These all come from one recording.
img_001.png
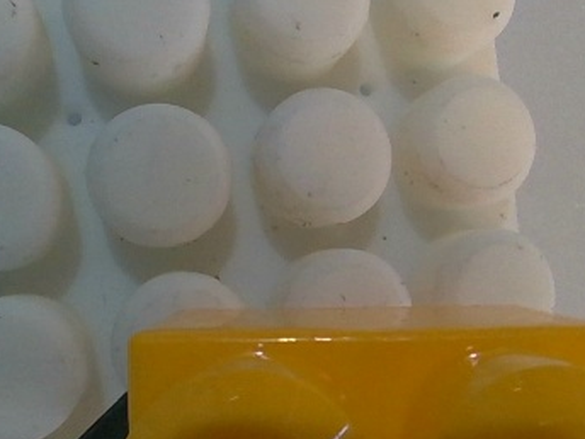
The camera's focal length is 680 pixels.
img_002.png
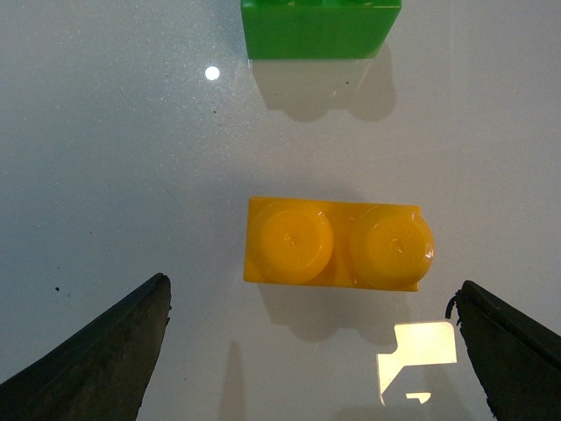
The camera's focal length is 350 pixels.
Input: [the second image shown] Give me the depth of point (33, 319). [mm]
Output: 158 millimetres
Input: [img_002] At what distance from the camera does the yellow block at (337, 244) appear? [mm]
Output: 116 millimetres
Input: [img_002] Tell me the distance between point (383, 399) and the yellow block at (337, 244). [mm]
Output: 89 millimetres
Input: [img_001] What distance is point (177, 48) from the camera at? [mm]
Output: 126 millimetres
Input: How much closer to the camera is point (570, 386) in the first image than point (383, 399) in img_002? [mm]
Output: 94 millimetres
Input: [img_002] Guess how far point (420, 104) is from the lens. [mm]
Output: 171 millimetres
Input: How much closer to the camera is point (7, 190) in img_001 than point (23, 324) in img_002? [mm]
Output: 38 millimetres
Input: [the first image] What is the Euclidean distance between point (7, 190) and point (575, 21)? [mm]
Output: 133 millimetres
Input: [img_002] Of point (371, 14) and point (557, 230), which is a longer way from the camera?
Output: Point (557, 230)
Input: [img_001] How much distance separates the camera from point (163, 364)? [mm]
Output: 75 millimetres
